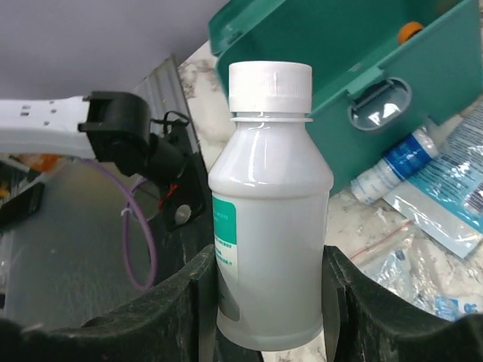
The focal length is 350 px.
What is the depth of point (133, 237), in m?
0.530
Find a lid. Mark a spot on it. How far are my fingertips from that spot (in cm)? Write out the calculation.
Where the fingertips would meet: at (271, 250), depth ≈ 14.9 cm
Lid: at (261, 85), depth ≈ 10.9 cm
Forward = object depth - fingertip depth = 10.9 - 14.9 = -4.0 cm
Right of the fingertips ≈ -0.1 cm
Down from the fingertips ≈ -5.6 cm
Distance = √(forward² + right² + down²) = √((-4.0)² + (-0.1)² + (-5.6)²) = 6.9 cm
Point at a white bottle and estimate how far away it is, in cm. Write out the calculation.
Pixel: (271, 179)
Opposite edges: (271, 62), (271, 350)
Span in the image = 350 - 62 = 288 px
Physical span ≈ 9.7 cm
Depth = focal length · physical span / span in the image = 350 · 9.7 / 288 = 11.8 cm
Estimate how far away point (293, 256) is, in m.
0.118
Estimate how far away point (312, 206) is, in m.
0.118
